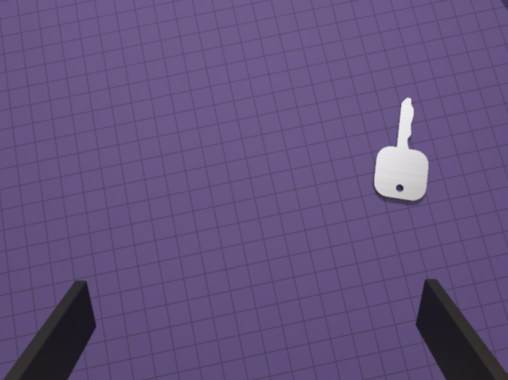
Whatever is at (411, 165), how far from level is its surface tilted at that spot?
approx. 0°
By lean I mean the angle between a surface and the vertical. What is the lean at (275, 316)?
approx. 90°
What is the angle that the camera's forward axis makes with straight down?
approx. 10°
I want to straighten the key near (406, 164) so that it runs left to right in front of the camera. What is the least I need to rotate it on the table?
approx. 81°
